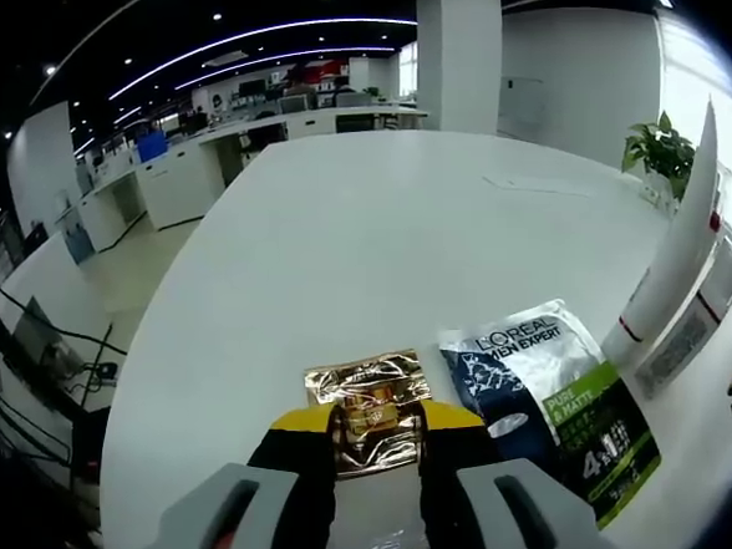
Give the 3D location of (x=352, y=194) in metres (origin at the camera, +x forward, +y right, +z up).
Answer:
(0.331, -0.017, 0.104)

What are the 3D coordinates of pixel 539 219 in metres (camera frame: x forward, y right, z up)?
(0.276, 0.221, 0.072)

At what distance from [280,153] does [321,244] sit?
490mm

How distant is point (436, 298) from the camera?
18.0cm

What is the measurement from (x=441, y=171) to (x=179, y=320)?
0.43 meters

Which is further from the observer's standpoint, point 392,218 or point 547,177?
point 547,177

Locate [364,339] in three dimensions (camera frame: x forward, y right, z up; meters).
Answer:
(0.156, -0.001, -0.039)

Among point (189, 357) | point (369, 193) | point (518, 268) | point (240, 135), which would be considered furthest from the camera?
point (240, 135)

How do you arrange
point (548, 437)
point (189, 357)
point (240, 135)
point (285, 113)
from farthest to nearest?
point (285, 113) > point (240, 135) > point (189, 357) > point (548, 437)

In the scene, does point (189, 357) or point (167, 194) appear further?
point (167, 194)

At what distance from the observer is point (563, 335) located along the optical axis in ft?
0.45

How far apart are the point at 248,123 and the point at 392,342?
268.3cm

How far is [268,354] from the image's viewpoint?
148mm

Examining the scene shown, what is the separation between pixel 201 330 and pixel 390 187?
0.957 feet

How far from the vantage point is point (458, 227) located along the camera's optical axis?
0.846 feet

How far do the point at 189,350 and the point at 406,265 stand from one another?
178 millimetres

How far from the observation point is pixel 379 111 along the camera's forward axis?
1966 mm

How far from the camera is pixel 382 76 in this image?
414.4 centimetres

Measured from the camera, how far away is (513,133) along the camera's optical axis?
2449 mm

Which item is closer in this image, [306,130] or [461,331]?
[461,331]

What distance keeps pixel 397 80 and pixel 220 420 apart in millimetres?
5729

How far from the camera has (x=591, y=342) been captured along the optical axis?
13.0cm

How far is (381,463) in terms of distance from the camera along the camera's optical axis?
0.319 feet
